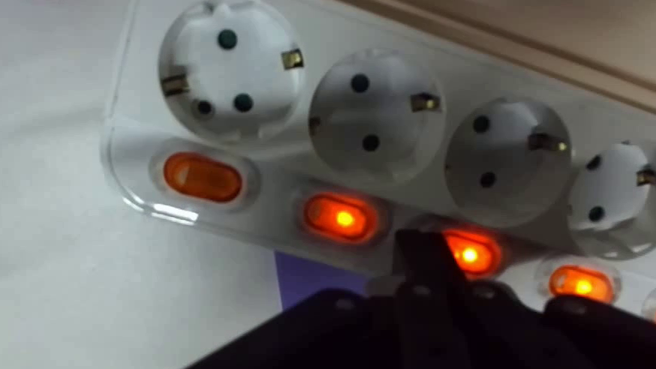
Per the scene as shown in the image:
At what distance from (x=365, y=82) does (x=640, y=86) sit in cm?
10.6

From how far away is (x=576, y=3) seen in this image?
0.194 meters

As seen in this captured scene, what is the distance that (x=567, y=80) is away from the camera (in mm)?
163

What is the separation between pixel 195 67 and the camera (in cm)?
16.5

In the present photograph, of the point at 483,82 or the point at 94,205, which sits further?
the point at 94,205

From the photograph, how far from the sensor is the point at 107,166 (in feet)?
0.513

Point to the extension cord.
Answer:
(275, 159)

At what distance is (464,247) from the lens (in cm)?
17.1

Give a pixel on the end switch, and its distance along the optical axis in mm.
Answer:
(203, 175), 157 mm

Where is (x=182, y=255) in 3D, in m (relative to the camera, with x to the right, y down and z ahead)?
(-0.054, 0.026, 0.201)

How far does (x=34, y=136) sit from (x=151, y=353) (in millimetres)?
90

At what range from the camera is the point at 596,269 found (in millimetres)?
179

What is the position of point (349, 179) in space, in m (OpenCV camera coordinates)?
(0.006, -0.001, 0.163)

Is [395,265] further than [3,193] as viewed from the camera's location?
No

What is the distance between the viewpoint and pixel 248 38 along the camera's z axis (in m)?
0.165

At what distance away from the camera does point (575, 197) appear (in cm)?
18.8

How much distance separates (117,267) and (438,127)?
124mm

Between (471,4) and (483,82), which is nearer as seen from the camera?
(483,82)
